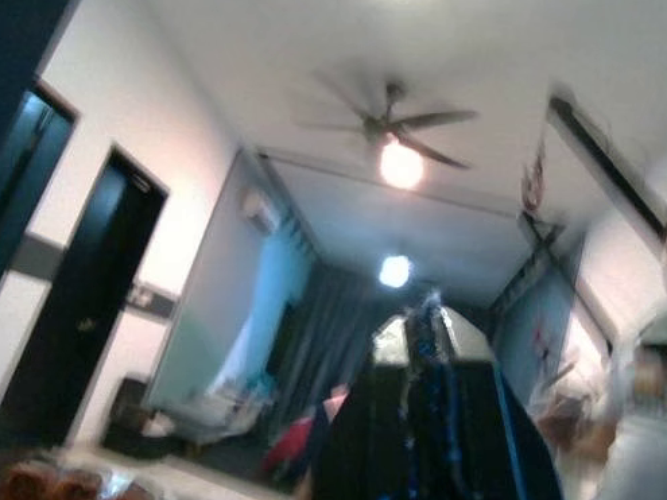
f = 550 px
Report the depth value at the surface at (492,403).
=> 7.5 centimetres
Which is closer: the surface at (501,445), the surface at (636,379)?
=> The surface at (501,445)
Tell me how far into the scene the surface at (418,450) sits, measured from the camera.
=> 7.2 centimetres
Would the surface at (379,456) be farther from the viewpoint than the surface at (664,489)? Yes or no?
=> No
